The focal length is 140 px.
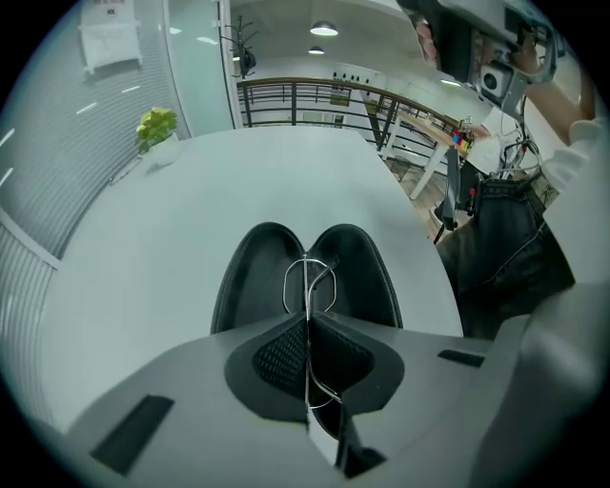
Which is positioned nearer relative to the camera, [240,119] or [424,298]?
[424,298]

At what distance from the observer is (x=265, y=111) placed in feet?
5.073

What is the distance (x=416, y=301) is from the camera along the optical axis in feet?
0.417

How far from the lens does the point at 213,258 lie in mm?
143

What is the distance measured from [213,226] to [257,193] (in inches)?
3.13

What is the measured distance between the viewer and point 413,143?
182.3 cm

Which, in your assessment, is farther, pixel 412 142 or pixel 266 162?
pixel 412 142

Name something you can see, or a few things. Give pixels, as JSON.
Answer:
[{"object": "black glasses case", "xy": [253, 285]}, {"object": "thin wire-framed glasses", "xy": [306, 279]}]

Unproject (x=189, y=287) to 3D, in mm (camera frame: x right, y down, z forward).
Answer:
(-122, 46, 123)

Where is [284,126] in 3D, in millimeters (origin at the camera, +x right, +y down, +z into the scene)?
(-69, -380, 387)

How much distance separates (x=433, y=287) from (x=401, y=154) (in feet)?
8.492

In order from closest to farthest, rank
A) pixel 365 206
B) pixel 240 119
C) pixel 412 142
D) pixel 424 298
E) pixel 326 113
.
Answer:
1. pixel 424 298
2. pixel 365 206
3. pixel 240 119
4. pixel 326 113
5. pixel 412 142

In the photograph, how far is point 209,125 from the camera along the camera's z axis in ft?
3.148

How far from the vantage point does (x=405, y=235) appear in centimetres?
17.3

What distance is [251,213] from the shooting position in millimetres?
180

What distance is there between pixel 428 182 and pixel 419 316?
2.504 m

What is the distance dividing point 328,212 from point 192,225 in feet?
0.611

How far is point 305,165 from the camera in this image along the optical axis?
250 millimetres
